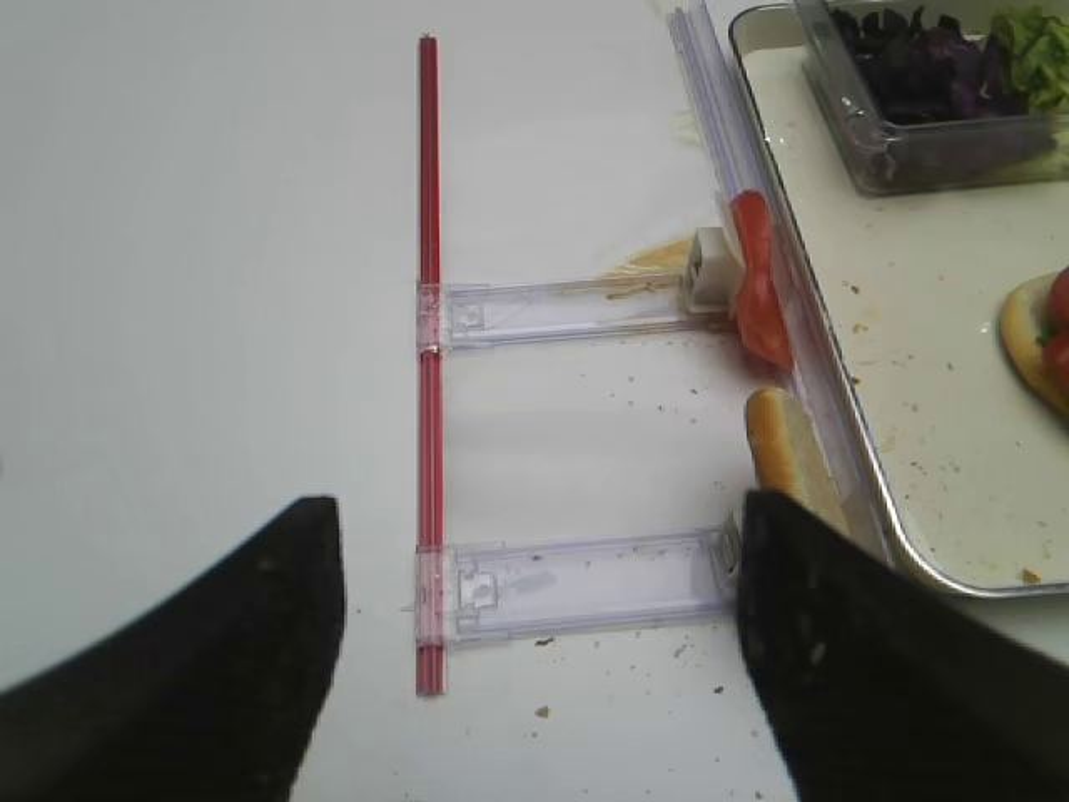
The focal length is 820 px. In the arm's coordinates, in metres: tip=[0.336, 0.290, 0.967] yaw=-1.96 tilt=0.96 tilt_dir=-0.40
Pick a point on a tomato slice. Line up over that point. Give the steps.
Tomato slice: at (759, 316)
Going straight down, the gripper lands at: (527, 766)
Offset right in the picture ≈ 0.100 m
Offset up in the picture ≈ 0.169 m
Picture right, in the arm's axes = (cos(yaw), sin(yaw)) = (cos(-1.96), sin(-1.96)) = (-0.379, -0.925)
Picture up, in the arm's axes = (-sin(yaw), cos(yaw)) = (0.925, -0.379)
Move = offset right * picture right + offset up * picture up = 0.100 * (-0.379, -0.925) + 0.169 * (0.925, -0.379) = (0.118, -0.157) m
New position = tip + move = (0.336, 0.290) + (0.118, -0.157) = (0.454, 0.133) m
Distance to move = sqrt(0.118^2 + (-0.157)^2) = 0.196 m
Lined up already (within 0.02 m)? 0.196 >= 0.02, so no
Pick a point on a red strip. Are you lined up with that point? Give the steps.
Red strip: at (431, 510)
Going straight down, the gripper lands at: (527, 766)
Offset right in the picture ≈ -0.042 m
Offset up in the picture ≈ 0.099 m
Picture right, in the arm's axes = (cos(yaw), sin(yaw)) = (cos(-1.96), sin(-1.96)) = (-0.379, -0.925)
Picture up, in the arm's axes = (-sin(yaw), cos(yaw)) = (0.925, -0.379)
Move = offset right * picture right + offset up * picture up = -0.042 * (-0.379, -0.925) + 0.099 * (0.925, -0.379) = (0.107, 0.001) m
New position = tip + move = (0.336, 0.290) + (0.107, 0.001) = (0.443, 0.291) m
Distance to move = sqrt(0.107^2 + 0.001^2) = 0.107 m
Lined up (within 0.02 m)? 0.107 >= 0.02, so no
